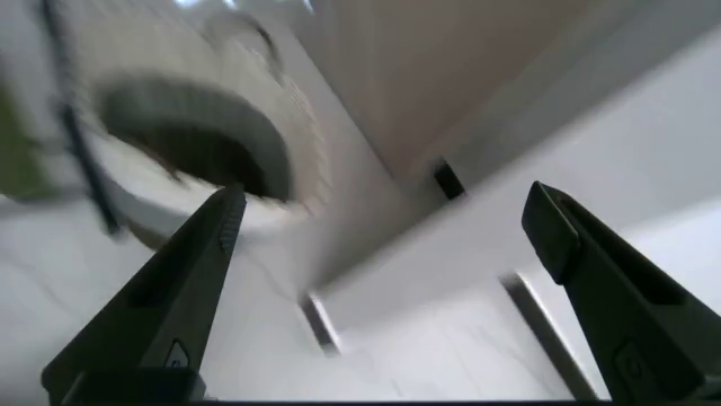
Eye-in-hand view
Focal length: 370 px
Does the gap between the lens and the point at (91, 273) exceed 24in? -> yep
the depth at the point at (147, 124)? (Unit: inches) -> 35.5in
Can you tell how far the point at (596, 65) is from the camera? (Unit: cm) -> 94.5cm
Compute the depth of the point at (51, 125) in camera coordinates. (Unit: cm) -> 96.3cm
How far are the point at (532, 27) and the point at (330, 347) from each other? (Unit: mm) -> 1032mm
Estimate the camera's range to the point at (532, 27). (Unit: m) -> 0.967m
